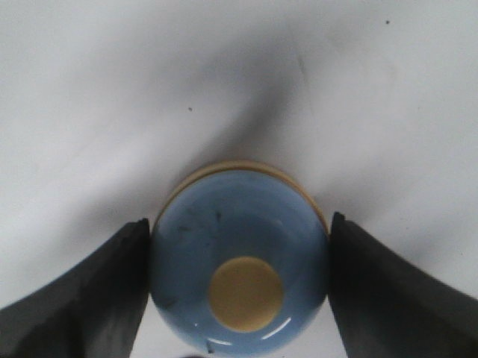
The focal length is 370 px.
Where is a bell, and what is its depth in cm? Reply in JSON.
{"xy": [239, 264], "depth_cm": 9.7}
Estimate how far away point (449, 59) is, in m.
0.14
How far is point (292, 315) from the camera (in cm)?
10.2
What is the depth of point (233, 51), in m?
0.13
